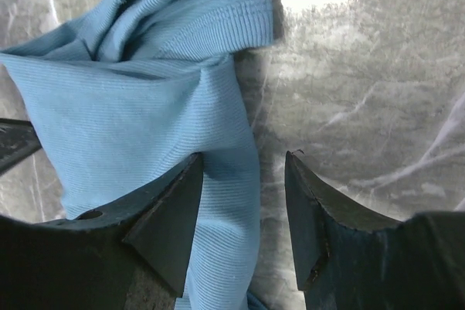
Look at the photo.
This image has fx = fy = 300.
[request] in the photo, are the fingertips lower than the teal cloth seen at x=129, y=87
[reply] Yes
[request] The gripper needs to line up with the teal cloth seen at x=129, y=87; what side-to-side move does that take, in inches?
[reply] 2.1 in left
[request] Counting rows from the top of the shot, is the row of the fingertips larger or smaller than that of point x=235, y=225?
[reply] Smaller
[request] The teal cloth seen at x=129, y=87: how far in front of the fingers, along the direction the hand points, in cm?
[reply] Around 2.4 cm
